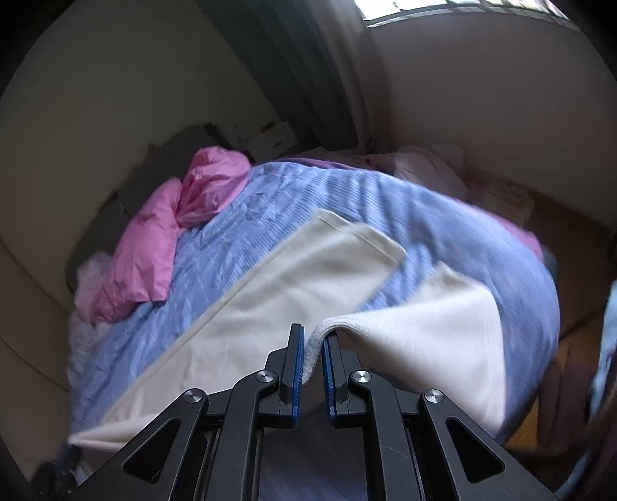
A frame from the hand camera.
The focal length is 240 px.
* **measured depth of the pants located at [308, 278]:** 38 centimetres
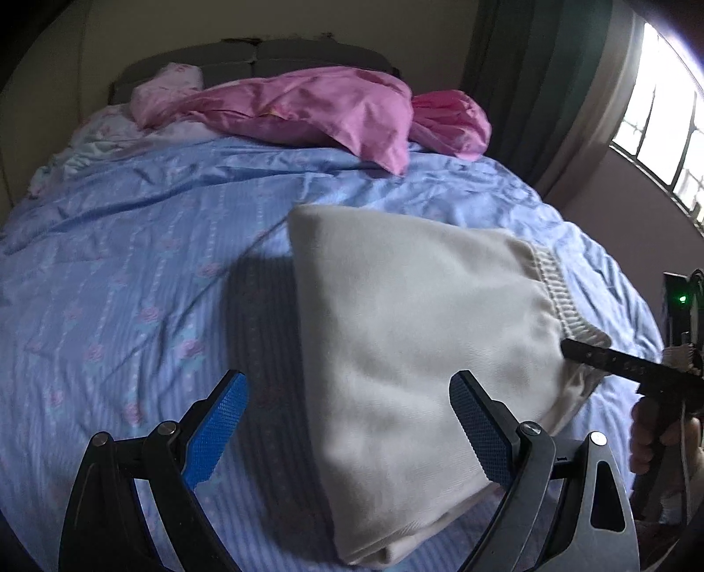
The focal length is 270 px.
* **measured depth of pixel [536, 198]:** 59 centimetres
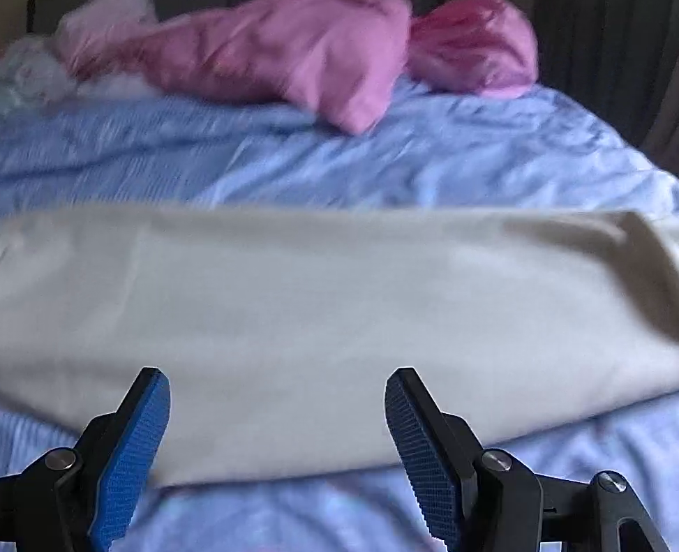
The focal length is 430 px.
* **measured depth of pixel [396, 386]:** 11 centimetres
